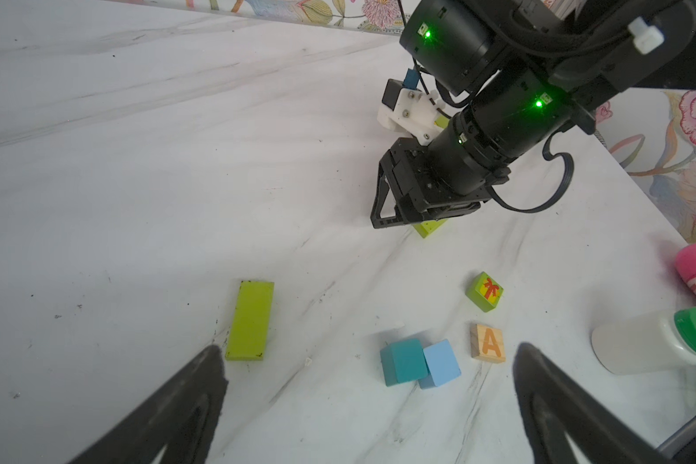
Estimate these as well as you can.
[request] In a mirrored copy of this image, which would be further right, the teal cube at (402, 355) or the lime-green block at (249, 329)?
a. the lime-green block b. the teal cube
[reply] a
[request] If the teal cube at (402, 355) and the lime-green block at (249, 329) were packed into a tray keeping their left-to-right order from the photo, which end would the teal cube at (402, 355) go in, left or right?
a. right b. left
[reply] a
